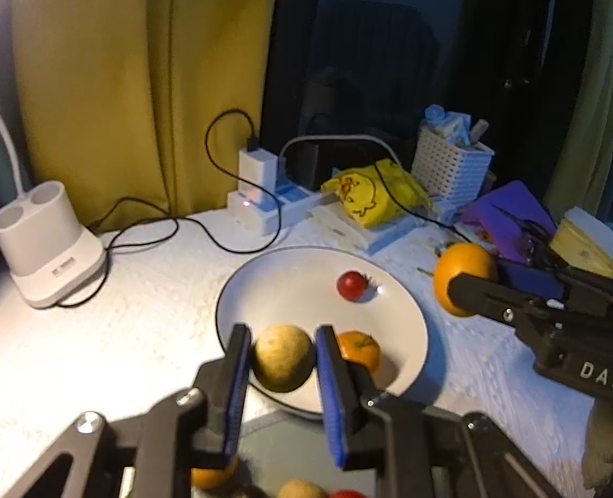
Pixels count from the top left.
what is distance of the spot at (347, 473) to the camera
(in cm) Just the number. 18.4
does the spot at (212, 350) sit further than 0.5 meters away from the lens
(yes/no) No.
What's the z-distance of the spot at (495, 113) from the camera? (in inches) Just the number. 34.0
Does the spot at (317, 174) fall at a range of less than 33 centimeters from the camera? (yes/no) No.
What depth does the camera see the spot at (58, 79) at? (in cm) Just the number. 20.7
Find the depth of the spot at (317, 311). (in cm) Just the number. 29.8
